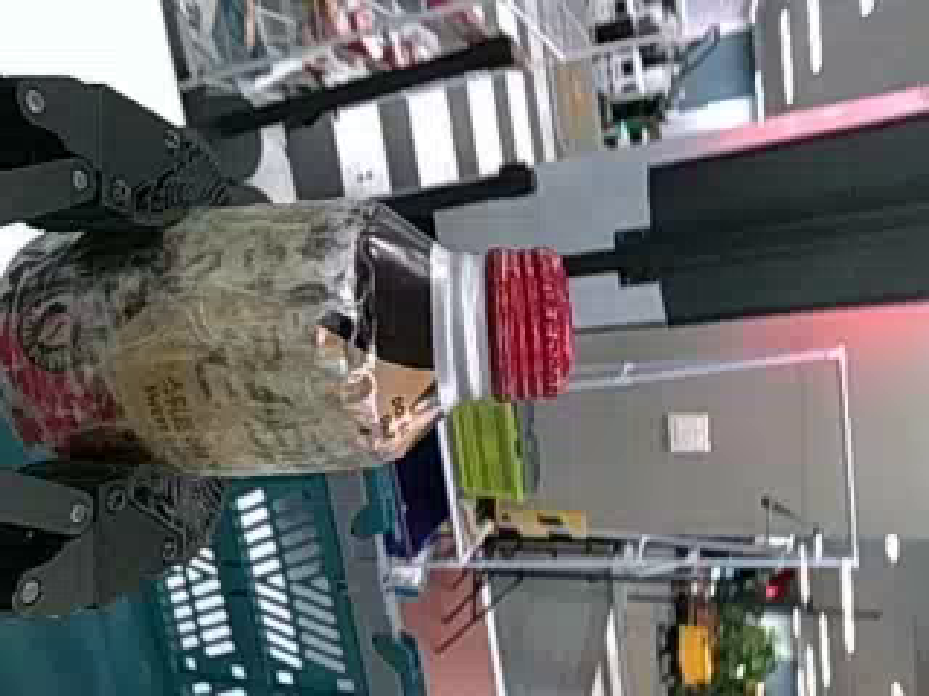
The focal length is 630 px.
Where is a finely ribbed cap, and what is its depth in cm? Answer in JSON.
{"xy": [529, 323], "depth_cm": 15.0}
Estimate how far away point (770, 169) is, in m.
1.20
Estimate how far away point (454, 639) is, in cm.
309.2
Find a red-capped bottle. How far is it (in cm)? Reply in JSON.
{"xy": [256, 343], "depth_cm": 13.3}
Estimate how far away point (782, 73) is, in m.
6.01
